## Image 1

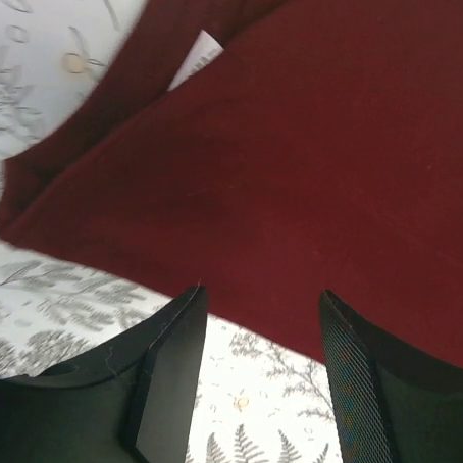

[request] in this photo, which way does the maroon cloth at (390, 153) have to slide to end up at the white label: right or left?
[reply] left
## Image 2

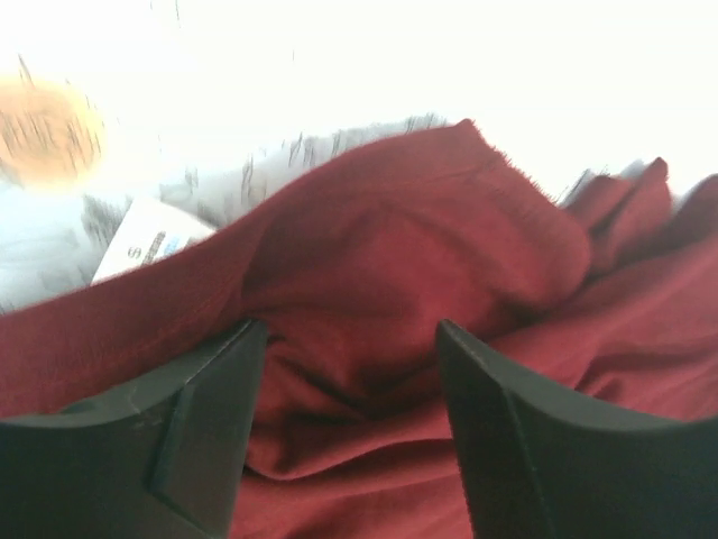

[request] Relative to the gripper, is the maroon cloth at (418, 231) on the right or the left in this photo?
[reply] right
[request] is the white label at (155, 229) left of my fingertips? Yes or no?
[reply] yes
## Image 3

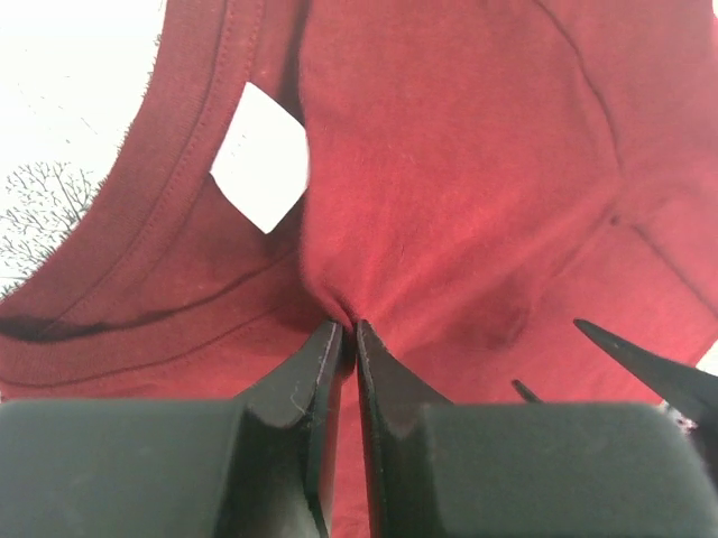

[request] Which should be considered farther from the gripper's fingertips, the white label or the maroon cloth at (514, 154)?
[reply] the maroon cloth
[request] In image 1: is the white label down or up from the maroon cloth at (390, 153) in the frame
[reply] up
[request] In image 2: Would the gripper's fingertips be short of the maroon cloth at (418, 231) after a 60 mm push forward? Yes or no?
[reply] no
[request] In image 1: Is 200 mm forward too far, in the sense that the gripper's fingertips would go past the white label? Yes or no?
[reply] yes
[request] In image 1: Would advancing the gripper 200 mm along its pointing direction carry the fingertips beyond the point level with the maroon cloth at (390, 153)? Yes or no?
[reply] yes
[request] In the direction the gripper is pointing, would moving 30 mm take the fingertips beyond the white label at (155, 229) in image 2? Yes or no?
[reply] yes
